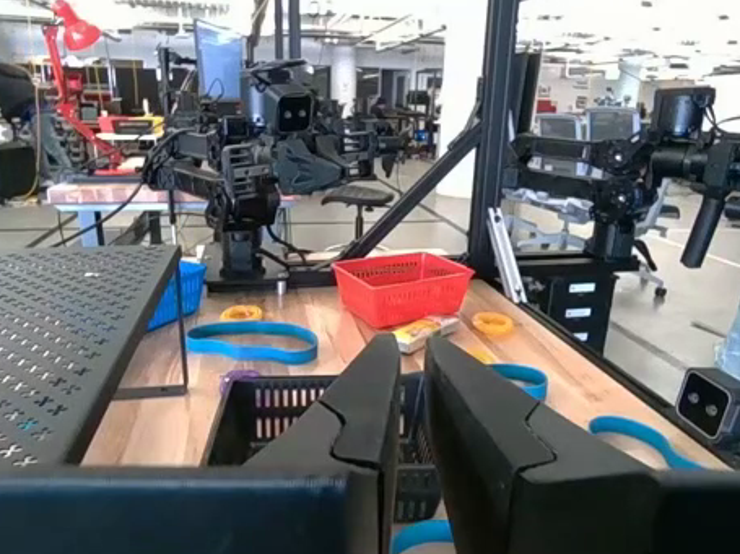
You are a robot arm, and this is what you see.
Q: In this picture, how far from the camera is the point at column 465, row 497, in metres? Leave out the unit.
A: 0.077
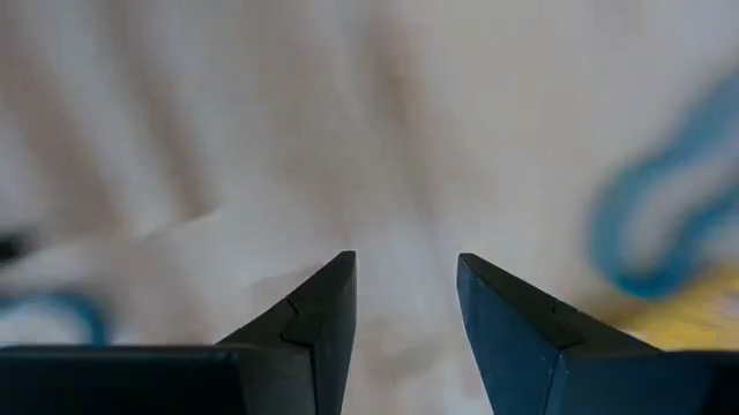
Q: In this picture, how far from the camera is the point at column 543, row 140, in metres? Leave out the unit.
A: 0.168
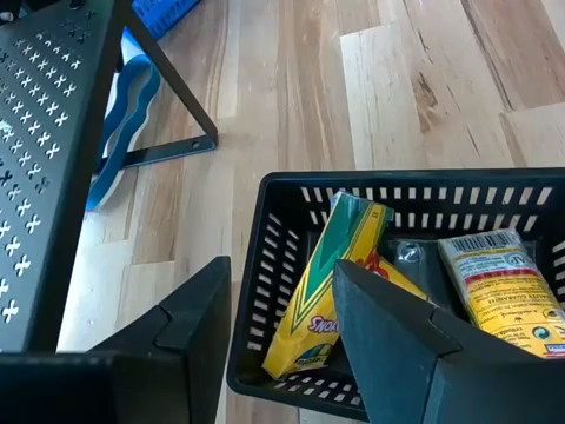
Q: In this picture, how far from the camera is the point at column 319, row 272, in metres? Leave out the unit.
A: 0.178
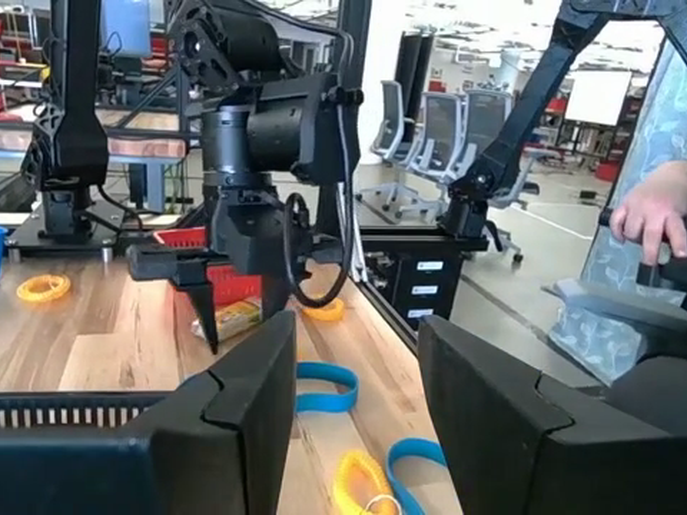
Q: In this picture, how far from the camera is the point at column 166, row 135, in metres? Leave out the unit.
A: 1.555
